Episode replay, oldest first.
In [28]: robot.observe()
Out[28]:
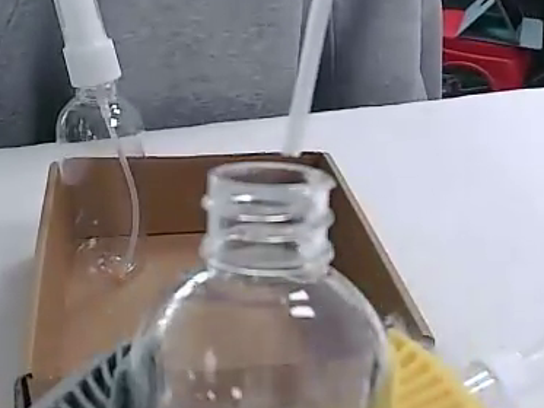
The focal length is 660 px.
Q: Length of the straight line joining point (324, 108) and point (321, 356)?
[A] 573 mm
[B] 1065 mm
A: A
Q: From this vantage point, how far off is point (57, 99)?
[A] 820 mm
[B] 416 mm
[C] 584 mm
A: C
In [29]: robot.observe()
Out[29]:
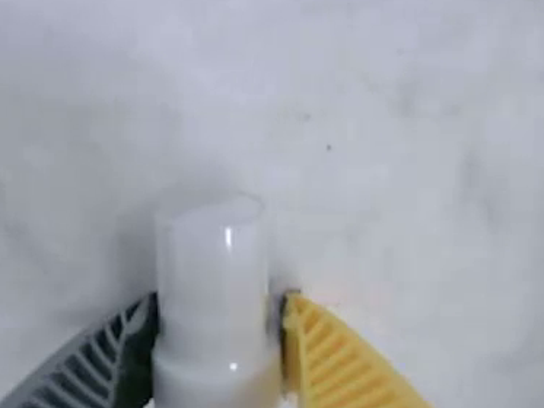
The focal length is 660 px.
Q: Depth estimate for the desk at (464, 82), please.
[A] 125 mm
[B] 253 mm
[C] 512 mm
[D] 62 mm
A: A
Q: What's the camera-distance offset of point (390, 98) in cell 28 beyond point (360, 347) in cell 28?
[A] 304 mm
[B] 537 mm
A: B
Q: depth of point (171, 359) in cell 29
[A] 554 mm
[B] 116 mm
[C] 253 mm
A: B
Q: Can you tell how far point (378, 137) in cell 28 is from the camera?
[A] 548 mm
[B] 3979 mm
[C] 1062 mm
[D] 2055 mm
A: A
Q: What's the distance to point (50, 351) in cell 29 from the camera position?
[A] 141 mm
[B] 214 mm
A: A
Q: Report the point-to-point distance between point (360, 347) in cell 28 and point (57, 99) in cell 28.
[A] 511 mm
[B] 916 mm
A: A
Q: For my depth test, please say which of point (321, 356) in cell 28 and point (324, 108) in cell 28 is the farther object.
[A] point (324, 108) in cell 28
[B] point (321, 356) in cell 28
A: A
